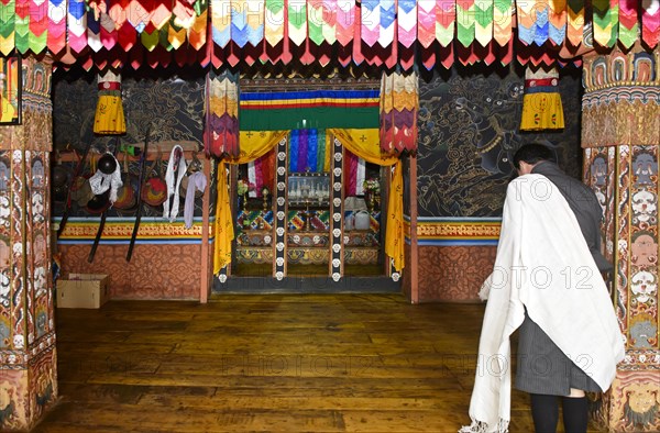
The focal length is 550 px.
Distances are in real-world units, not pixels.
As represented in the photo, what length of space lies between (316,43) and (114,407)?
2382 millimetres

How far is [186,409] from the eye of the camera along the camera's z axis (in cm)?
319

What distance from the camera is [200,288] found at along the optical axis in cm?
615

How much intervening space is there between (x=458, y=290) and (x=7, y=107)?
4.72 metres

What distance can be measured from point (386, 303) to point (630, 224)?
11.3 feet

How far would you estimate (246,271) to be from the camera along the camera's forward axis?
7543 millimetres

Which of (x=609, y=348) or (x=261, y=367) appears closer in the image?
(x=609, y=348)

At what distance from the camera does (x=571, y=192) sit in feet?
7.82

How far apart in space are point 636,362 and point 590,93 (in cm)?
148

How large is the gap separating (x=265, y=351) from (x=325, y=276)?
8.00ft

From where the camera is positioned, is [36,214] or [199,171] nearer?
[36,214]

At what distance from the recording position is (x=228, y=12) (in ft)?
9.40

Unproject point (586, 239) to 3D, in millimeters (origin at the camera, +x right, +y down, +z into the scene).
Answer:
(1151, 101, 2443)

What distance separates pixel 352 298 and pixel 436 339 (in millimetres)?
1805

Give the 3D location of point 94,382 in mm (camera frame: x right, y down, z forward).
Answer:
(-1553, 1097, 3590)

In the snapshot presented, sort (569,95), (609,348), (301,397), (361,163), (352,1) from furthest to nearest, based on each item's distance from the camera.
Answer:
(361,163) → (569,95) → (301,397) → (352,1) → (609,348)

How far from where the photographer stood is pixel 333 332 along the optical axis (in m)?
4.88

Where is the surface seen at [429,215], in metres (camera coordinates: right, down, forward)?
(1.12, -0.01, 6.11)

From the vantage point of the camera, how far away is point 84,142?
20.1 feet

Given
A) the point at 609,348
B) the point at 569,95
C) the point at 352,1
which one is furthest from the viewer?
the point at 569,95

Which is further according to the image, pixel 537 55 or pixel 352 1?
pixel 537 55

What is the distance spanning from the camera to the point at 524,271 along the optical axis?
7.75 feet

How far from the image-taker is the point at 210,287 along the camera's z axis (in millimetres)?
6387
